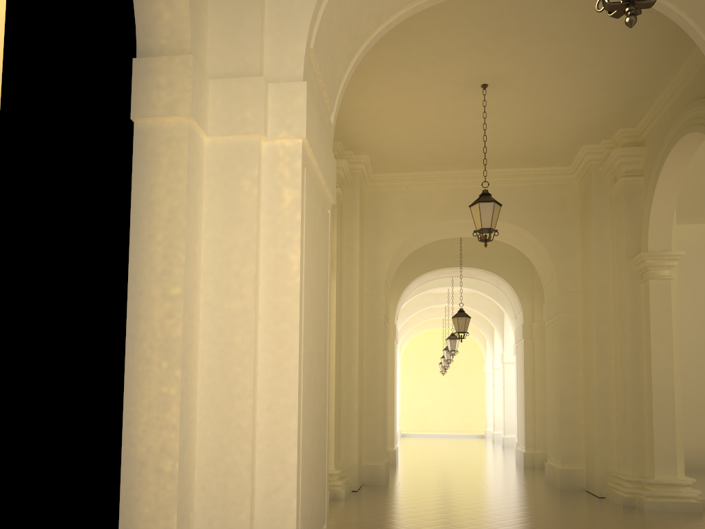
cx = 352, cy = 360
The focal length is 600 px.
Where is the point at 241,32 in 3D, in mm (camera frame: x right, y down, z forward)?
(-818, -2411, 4434)

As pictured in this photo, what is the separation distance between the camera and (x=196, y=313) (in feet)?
13.9

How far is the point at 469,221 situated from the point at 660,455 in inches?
238

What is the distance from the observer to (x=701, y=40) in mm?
5420

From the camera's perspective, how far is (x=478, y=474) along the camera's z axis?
579 inches

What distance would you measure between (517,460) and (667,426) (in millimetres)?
7933

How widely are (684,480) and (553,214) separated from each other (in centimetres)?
583

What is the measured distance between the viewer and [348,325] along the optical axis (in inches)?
468

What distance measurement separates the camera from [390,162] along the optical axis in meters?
12.3

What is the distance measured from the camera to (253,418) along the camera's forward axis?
4226 millimetres

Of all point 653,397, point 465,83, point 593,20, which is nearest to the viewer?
point 593,20

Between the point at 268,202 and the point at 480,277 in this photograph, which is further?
the point at 480,277

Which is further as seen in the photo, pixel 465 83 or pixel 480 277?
pixel 480 277

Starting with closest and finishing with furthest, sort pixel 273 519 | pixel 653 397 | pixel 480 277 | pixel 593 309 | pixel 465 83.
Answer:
pixel 273 519
pixel 465 83
pixel 653 397
pixel 593 309
pixel 480 277

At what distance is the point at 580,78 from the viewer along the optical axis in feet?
29.8

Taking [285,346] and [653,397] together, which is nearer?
[285,346]

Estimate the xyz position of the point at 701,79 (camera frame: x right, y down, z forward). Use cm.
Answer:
(485, -391, 838)

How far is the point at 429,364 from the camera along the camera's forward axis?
3915 centimetres

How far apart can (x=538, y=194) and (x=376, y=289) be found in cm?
390

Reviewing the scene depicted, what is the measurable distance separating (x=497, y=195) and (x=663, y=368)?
4977mm

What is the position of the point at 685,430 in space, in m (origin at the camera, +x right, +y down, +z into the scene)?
(8.91, 1.88, 16.14)

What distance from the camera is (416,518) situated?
8858 mm

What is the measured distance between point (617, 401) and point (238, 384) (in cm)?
879
